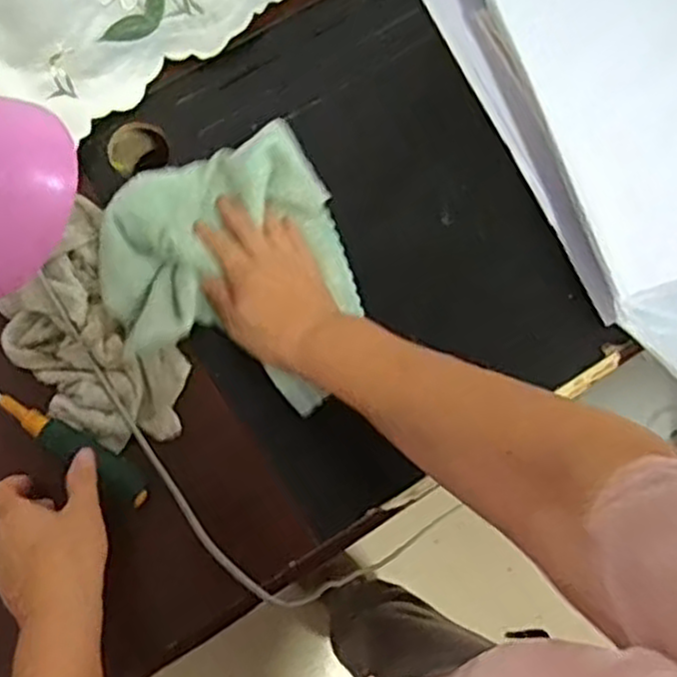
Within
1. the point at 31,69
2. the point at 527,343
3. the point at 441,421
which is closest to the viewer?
the point at 441,421

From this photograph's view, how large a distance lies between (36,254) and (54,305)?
0.535 ft

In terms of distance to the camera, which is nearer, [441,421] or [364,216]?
[441,421]

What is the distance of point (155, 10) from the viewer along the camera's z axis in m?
0.606

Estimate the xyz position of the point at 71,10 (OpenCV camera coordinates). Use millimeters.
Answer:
(-200, -241, 561)

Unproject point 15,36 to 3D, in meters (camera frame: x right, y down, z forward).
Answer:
(-0.242, -0.223, 0.557)

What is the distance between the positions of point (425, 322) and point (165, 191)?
0.261 metres

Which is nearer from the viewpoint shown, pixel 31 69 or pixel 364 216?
pixel 31 69

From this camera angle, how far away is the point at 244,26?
651mm

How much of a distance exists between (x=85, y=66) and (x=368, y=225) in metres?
0.275

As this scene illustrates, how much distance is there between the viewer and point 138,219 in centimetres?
56.9

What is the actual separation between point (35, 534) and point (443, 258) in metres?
0.424

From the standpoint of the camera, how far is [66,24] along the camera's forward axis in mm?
564

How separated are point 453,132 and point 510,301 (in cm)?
15.5

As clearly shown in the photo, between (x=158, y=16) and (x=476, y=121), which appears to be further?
(x=476, y=121)

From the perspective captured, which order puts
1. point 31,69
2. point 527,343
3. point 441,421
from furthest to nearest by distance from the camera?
point 527,343 > point 31,69 > point 441,421

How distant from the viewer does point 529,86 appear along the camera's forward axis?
668 millimetres

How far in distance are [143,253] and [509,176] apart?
0.319 m

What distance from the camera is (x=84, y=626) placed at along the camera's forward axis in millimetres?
404

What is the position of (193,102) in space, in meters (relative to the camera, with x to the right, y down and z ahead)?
(-0.129, -0.202, 0.665)

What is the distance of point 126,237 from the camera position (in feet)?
1.878

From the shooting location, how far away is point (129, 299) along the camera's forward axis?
567 mm

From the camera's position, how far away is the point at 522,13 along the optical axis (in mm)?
664
